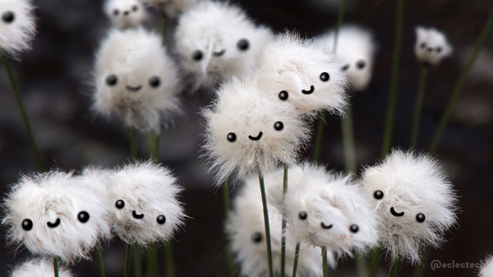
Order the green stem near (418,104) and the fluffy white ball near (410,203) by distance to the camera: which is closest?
fluffy white ball

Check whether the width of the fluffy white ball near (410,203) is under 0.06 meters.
yes

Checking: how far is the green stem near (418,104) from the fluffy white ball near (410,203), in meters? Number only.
0.147

